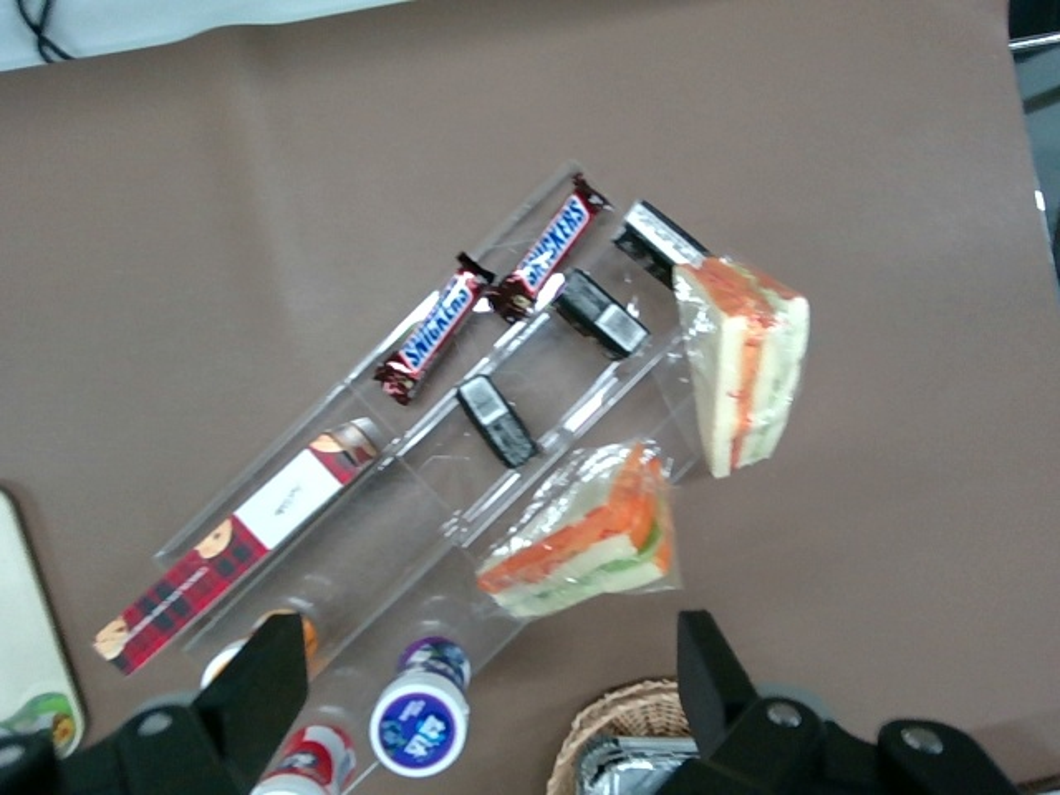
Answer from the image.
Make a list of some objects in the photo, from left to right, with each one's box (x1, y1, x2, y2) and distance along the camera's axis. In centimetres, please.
- white plastic board: [0, 490, 84, 755]; 57.8 cm
- clear plastic tray: [157, 162, 699, 775]; 58.8 cm
- white bottle purple cap: [369, 638, 470, 777]; 36.6 cm
- chocolate bar: [374, 253, 495, 406]; 54.7 cm
- chocolate bar: [457, 376, 538, 469]; 45.5 cm
- wrapped sandwich: [477, 442, 674, 618]; 35.9 cm
- chocolate bar: [489, 174, 611, 323]; 55.5 cm
- wicker basket: [547, 679, 691, 795]; 57.3 cm
- chocolate bar: [555, 268, 649, 358]; 45.7 cm
- chocolate bar: [613, 200, 711, 290]; 46.0 cm
- wrapped sandwich: [672, 255, 810, 477]; 35.4 cm

